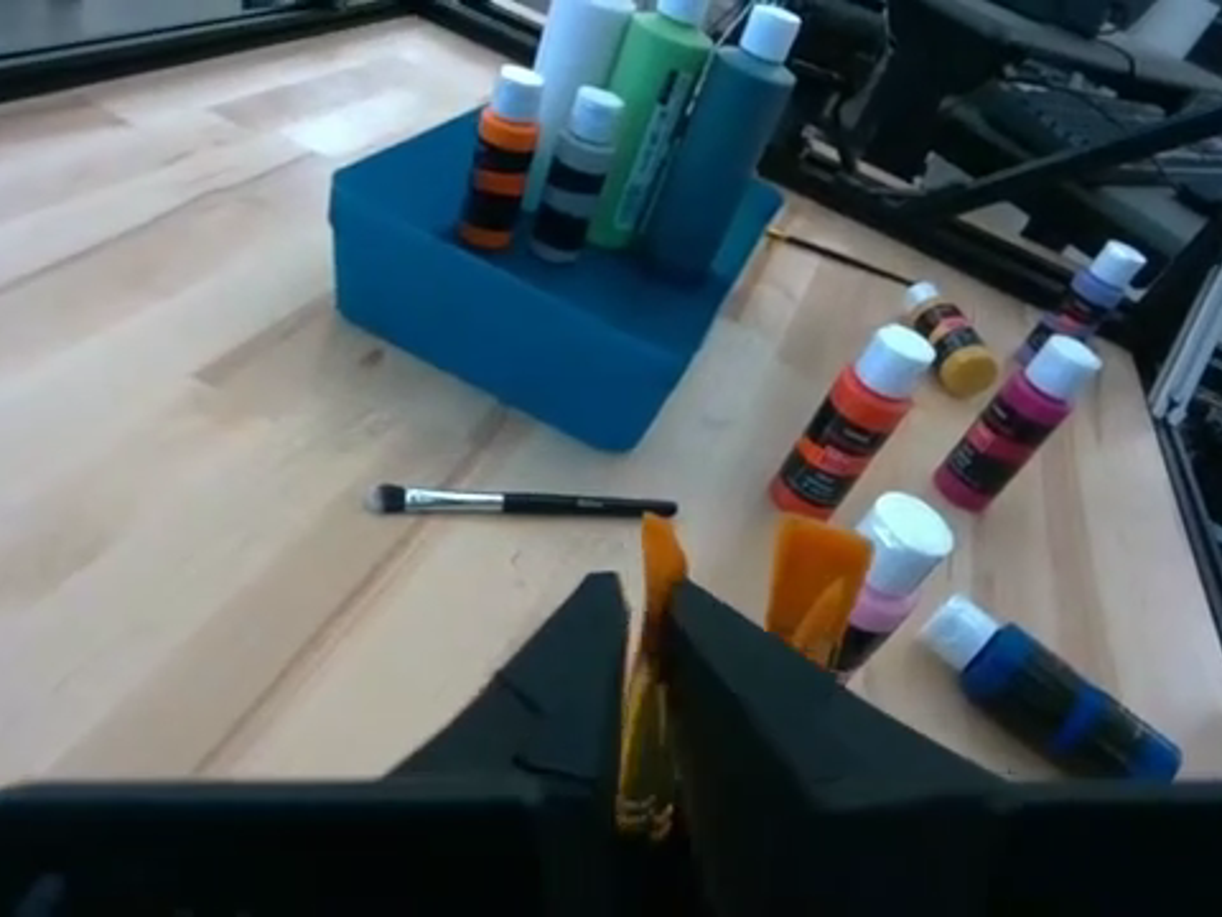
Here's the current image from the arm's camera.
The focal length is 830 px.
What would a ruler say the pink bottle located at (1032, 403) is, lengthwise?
approximately 101 mm
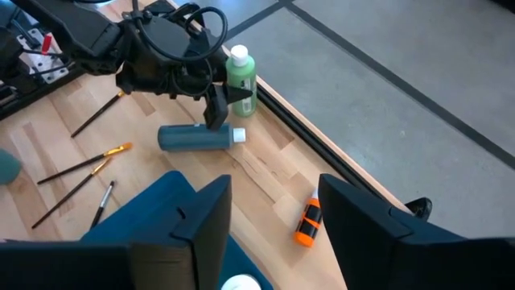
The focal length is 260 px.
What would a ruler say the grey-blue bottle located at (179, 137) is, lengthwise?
approximately 161 mm
